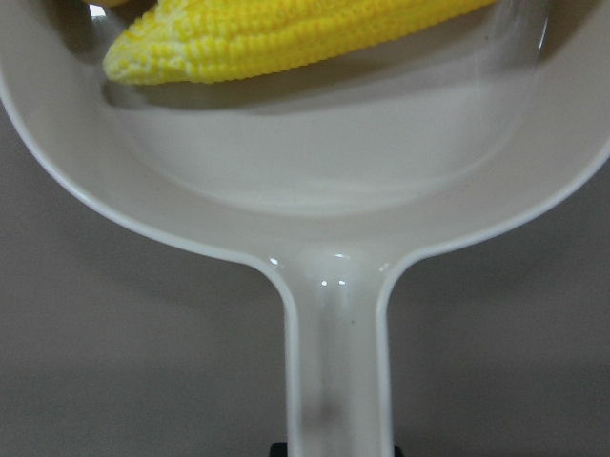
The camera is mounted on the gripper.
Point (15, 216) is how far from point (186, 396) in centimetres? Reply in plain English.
Measured point to point, point (186, 396) and point (15, 216) are 10.8cm apart.

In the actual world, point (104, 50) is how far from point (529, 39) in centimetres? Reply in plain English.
Measured in 3D, the distance from point (104, 50) to point (529, 39) is 17.7cm.

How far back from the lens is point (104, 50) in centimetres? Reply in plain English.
The camera sees point (104, 50) at a depth of 18.1cm.

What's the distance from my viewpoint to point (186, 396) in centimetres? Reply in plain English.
The range from the camera to point (186, 396) is 20.0cm.

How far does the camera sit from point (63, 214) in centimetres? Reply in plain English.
Point (63, 214) appears at a camera distance of 19.1cm.

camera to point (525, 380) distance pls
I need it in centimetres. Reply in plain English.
The estimated depth of point (525, 380) from the camera is 20.4cm.

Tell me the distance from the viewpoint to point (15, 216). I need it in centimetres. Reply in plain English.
The photo places point (15, 216) at a depth of 19.0cm.

